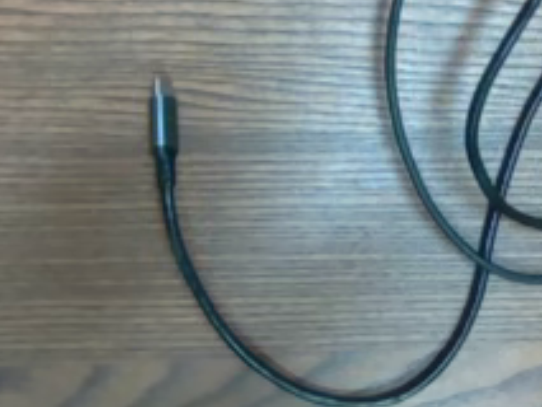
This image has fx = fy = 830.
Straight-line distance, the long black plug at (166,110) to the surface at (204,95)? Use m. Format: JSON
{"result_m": 0.016}
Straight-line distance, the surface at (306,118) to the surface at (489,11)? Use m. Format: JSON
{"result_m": 0.089}
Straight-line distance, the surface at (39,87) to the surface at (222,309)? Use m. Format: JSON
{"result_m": 0.114}
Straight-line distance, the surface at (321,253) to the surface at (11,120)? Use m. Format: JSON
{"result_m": 0.134}
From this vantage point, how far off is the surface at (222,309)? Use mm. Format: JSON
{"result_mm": 344}
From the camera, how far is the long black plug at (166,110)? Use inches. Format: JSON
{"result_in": 13.2}
